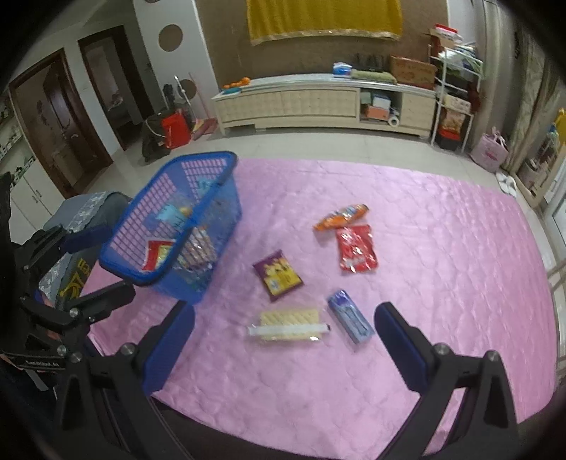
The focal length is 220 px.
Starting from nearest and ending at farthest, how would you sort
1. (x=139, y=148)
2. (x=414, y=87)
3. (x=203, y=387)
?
(x=203, y=387), (x=414, y=87), (x=139, y=148)

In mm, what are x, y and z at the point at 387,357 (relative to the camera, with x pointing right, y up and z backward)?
(138, -156, -235)

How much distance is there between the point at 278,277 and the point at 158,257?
228mm

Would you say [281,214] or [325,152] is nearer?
[281,214]

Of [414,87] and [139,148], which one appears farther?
[139,148]

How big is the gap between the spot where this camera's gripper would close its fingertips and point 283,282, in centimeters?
19.3

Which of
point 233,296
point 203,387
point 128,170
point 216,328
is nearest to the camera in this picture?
point 203,387

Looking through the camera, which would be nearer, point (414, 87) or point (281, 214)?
point (281, 214)

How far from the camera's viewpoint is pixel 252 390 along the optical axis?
0.235 m

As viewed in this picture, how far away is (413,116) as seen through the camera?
1183mm

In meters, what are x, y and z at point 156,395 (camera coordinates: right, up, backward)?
(-0.198, -0.241, -0.228)

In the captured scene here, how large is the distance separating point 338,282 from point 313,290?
0.038 metres

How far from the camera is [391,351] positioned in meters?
0.081

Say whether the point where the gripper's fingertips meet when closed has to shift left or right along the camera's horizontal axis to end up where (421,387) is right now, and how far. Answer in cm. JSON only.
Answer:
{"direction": "right", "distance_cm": 4.9}

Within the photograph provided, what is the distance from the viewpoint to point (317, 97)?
1.274m

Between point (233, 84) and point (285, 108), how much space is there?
0.489 meters

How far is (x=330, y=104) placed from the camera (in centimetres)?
129.9

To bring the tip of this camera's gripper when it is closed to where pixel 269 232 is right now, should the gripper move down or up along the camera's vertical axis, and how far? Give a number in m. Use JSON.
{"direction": "up", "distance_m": 0.052}

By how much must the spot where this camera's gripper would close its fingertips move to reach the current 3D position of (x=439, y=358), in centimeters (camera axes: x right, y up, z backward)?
(5.6, -0.7, 7.4)

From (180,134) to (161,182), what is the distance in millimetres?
1730

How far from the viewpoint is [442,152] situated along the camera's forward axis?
1194 millimetres

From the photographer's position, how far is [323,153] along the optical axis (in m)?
1.289

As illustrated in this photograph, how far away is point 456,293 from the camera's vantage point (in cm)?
26.2

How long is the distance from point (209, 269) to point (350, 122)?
1.515m

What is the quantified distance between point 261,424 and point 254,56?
213.2cm

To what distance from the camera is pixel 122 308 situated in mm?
328

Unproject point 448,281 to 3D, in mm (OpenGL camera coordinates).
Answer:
(271, -68, -277)
